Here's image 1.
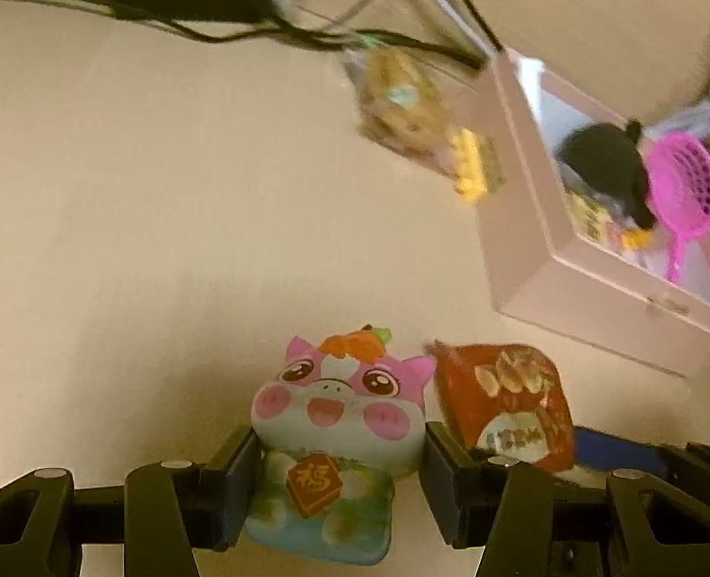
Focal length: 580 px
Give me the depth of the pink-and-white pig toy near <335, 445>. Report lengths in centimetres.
12.8 cm
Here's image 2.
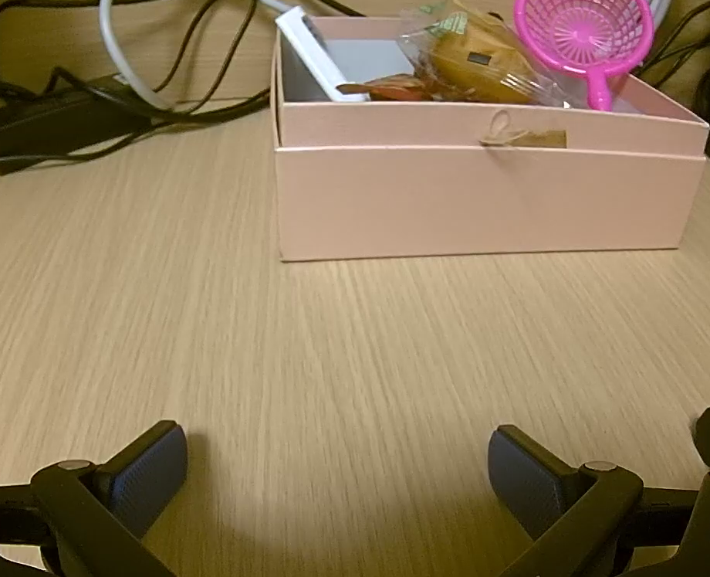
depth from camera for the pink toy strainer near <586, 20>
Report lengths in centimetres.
30.5 cm
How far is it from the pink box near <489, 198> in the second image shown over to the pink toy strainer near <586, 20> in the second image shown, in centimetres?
16.6 cm
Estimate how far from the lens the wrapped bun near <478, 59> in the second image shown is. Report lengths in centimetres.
23.5 cm
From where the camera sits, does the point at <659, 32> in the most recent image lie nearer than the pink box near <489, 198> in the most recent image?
No
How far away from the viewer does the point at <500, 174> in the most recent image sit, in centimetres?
22.9 cm
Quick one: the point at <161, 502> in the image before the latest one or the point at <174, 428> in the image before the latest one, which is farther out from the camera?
The point at <174, 428> in the image before the latest one
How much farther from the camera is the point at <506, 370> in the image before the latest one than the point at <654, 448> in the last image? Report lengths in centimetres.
7.9 cm
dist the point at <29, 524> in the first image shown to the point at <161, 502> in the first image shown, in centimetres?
2.2 cm
